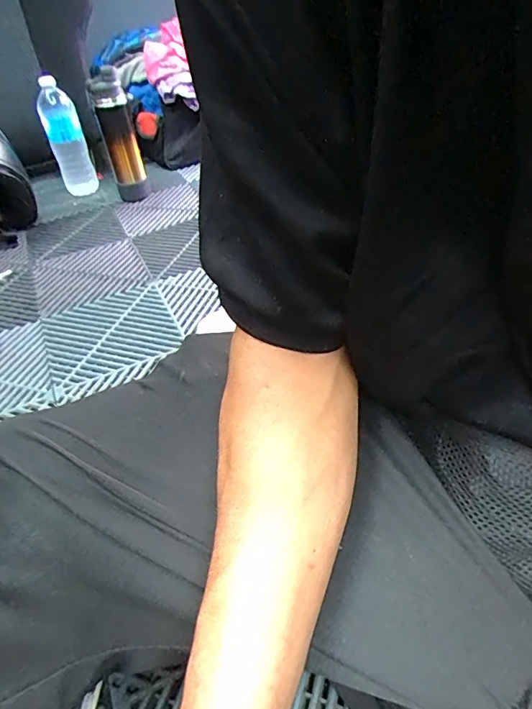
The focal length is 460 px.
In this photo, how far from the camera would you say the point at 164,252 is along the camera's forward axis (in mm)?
895

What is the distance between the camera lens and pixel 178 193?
107.8cm

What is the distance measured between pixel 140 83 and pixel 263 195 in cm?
113.5

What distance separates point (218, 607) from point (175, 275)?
0.676 m

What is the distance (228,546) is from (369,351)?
0.424 feet

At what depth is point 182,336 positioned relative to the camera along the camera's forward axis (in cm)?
71.7

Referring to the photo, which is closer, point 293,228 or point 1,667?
point 293,228

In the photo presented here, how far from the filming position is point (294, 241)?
0.233 m

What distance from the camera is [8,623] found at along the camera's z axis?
30.7 centimetres

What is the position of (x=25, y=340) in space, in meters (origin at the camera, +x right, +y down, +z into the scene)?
(-0.379, -0.022, 0.732)

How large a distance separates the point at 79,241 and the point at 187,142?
16.40 inches

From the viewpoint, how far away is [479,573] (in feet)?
0.900

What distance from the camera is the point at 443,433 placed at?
0.312m

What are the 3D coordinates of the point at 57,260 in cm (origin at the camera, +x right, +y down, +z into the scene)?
(-40.5, -18.2, 89.9)

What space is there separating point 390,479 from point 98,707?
0.303 m

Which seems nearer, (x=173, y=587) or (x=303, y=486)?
(x=303, y=486)

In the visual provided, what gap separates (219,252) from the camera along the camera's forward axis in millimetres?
282

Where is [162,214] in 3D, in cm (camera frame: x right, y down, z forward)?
(-22.7, -30.6, 101.5)

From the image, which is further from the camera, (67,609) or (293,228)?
(67,609)

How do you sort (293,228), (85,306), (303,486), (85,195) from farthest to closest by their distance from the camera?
(85,195), (85,306), (303,486), (293,228)

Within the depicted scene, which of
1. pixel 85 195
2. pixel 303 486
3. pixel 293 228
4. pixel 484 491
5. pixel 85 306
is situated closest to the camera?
pixel 293 228

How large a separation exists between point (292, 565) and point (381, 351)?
0.121 meters

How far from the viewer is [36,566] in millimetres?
308
